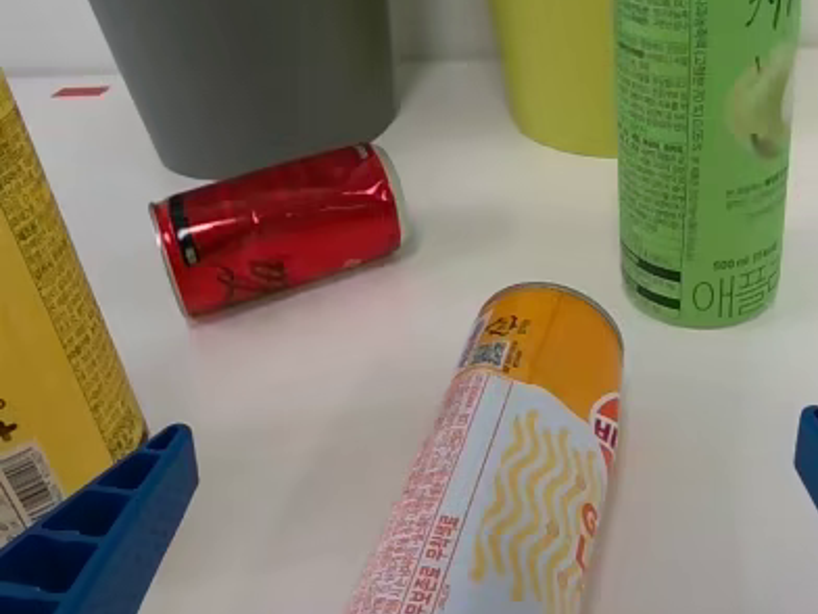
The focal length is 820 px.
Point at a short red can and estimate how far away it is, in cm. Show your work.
Pixel: (303, 222)
Edge pixels: (166, 261), (400, 191)
Size in pixels = sqrt((400 - 166)^2 + (261 - 191)^2) = 244 px
Physical size ≈ 10.1 cm
Depth = focal length * physical size / size in pixels = 820 * 10.1 / 244 = 33.9 cm
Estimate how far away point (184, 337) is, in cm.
35.0
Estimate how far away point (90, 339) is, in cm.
23.5
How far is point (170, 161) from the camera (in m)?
0.502
